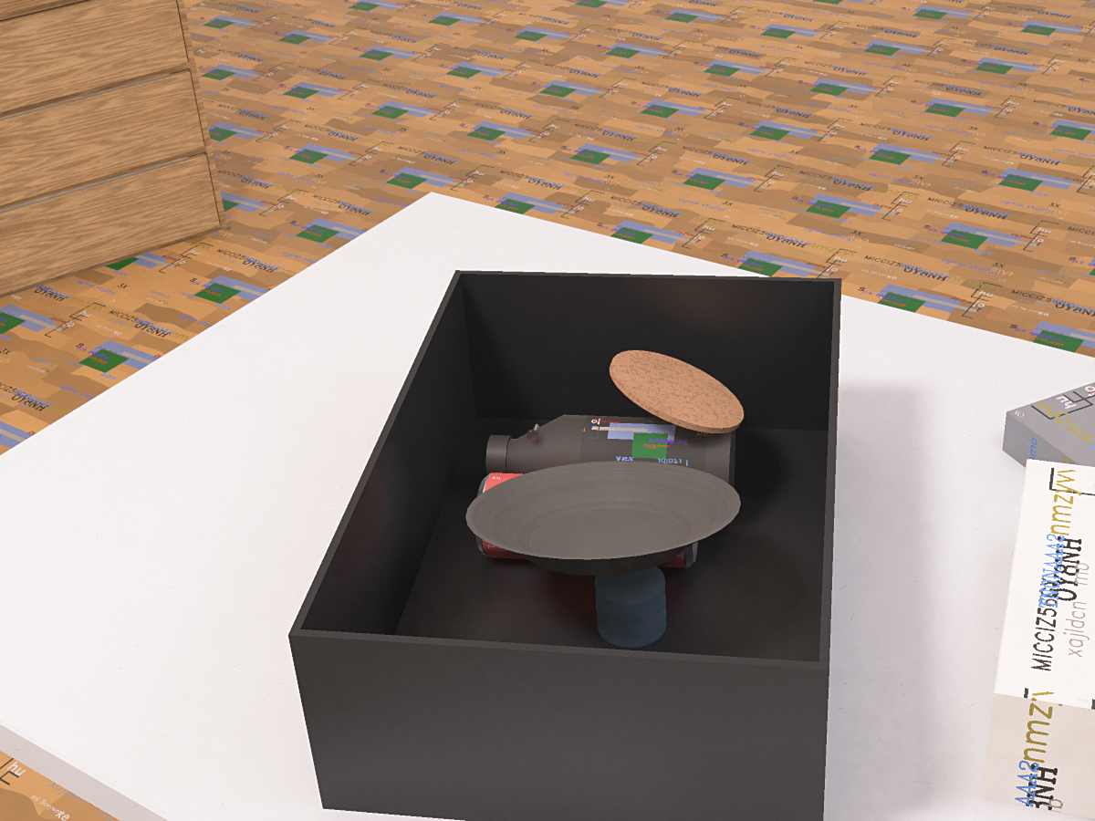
> How far back from the lens is the coaster seen at 676,391 in cm? Number only.
101.0
> how far away is the cylinder seen at 631,607 from the camera in this shot
I need it in cm. Number only.
91.1
> Are the camera and pixel 842,316 separated by more than 200 centimeters? Answer yes or no.
no
> How far back from the lens is the plate seen at 603,514 in cm? Number only.
94.9
> Tell me if pixel 184,65 is nearer to the camera than 100 centimeters. Answer yes or no.
no
> What depth does the camera see pixel 564,547 at in cm? Number only.
90.3
> Please report the distance between the lens and pixel 943,571. I need it in cm. Number only.
97.1
> Which of pixel 783,354 and pixel 821,725 is the camera farther from?
pixel 783,354
